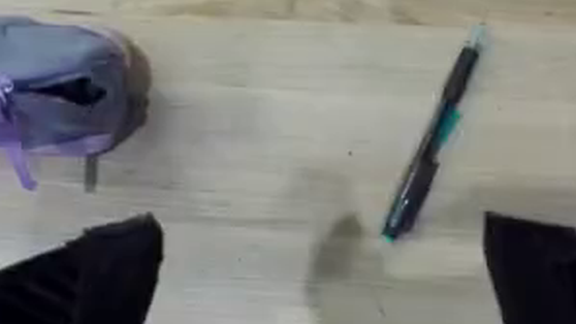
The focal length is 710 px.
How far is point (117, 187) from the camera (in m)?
0.465
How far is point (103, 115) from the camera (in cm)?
43.1
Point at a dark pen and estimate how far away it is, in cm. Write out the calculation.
Pixel: (435, 130)
Edge pixels: (392, 239), (479, 30)
Span in pixels = √((479 - 392)² + (239 - 30)²) = 226 px
Actual span ≈ 14.3 cm
Distance = focal length · actual span / span in pixels = 710 · 14.3 / 226 = 44.9 cm
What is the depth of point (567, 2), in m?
0.443
